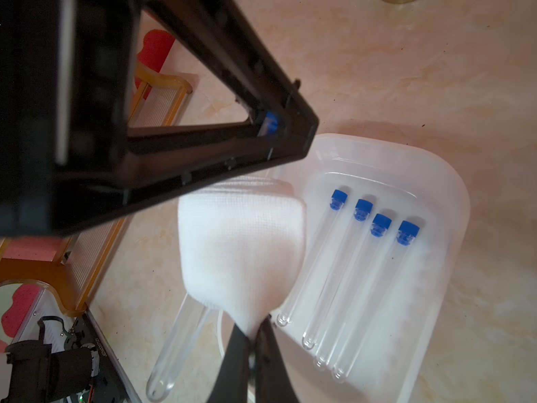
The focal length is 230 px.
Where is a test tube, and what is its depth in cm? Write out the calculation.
Pixel: (285, 317)
Endpoints: (280, 326), (342, 191)
Size in pixels = √((342 − 280)² + (326 − 191)²) = 149 px
Actual size ≈ 16.4 cm
Distance = focal length × actual size / size in pixels = 230 × 16.4 / 149 = 25.3 cm
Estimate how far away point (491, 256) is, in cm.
19.6
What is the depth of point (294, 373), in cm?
24.4
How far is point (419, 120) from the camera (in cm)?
25.8
